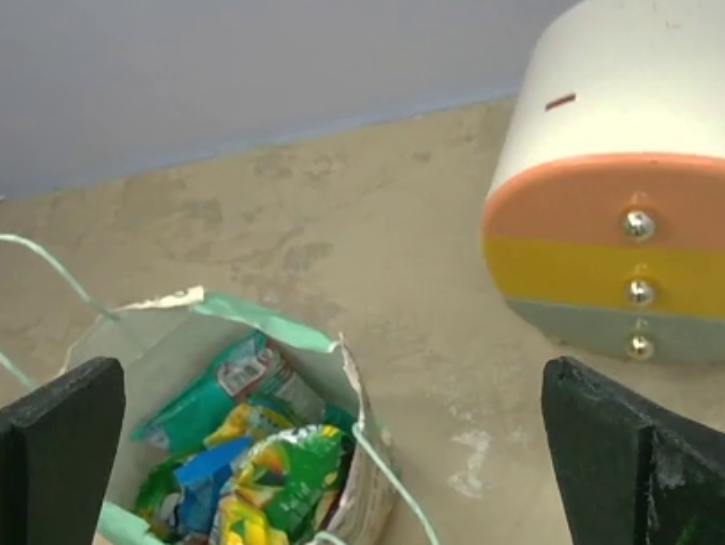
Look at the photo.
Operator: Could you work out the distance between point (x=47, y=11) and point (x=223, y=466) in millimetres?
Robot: Around 606 mm, point to point.
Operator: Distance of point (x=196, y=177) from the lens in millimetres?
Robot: The camera is 940 mm from point (x=196, y=177).
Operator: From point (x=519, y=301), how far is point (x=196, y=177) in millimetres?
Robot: 526 mm
